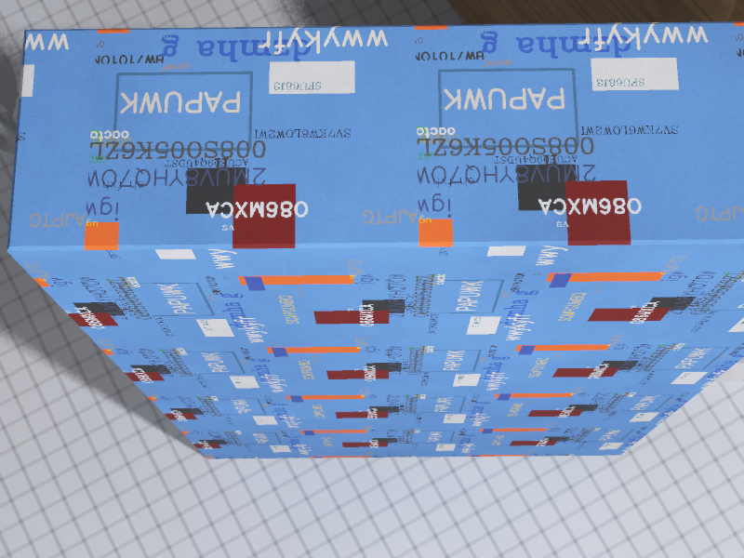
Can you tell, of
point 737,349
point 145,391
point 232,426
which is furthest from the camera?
point 232,426

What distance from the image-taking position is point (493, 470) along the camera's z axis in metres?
0.554

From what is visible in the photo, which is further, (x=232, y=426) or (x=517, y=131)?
(x=232, y=426)

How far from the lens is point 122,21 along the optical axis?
0.619m

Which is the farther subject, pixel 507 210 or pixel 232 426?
pixel 232 426

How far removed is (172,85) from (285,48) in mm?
26

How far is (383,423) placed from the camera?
1.540 feet

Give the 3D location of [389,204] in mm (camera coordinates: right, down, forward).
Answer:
(4, -16, 262)

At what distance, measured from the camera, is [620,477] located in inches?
21.73

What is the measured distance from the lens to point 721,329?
0.331 metres

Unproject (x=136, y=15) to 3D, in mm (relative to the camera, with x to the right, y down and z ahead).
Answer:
(-118, -132, 619)

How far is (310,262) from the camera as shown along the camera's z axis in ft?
0.887

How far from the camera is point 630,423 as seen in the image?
47.3 centimetres

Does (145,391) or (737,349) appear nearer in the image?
(737,349)

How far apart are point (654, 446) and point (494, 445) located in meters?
0.081

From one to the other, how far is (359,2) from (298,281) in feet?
1.194

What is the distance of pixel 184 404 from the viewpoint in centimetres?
42.8

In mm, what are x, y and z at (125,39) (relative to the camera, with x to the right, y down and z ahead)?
(-55, -53, 274)

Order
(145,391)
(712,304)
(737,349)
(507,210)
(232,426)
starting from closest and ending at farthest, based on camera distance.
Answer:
(507,210)
(712,304)
(737,349)
(145,391)
(232,426)

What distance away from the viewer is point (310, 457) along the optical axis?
552 mm

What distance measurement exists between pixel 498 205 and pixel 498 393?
0.163m

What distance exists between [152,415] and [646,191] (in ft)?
1.143

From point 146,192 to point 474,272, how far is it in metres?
0.075
